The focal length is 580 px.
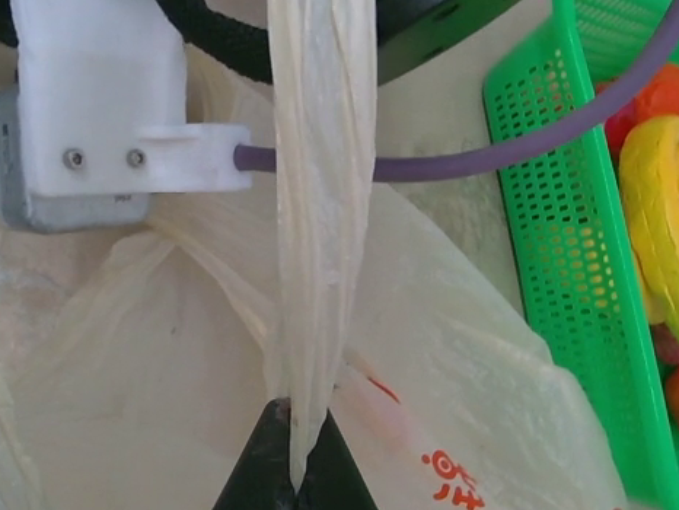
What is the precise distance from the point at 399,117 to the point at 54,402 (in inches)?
10.63

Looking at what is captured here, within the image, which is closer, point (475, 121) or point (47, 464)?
point (47, 464)

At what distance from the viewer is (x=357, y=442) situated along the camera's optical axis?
26.4 centimetres

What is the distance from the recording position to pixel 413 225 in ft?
0.93

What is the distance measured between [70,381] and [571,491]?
0.23 m

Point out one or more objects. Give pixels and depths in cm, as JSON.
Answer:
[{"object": "banana", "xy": [665, 232], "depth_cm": 38.6}, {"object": "green basket", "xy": [555, 195], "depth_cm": 37.6}]

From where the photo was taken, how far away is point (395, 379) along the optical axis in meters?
0.28

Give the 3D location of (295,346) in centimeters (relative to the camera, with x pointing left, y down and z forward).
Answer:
(0.7, 1.4, 8.8)

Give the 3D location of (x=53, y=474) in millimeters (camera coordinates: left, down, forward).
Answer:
(119, 91, 231)

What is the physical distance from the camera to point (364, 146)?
0.09m

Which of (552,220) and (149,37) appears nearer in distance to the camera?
(149,37)

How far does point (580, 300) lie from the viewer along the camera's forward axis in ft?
1.20

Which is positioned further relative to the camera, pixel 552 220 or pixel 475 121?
pixel 475 121

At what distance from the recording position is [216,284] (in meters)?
0.28

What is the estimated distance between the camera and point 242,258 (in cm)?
28.0

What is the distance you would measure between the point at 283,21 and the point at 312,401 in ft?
0.18

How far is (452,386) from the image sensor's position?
28.9cm

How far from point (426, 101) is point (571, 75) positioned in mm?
98
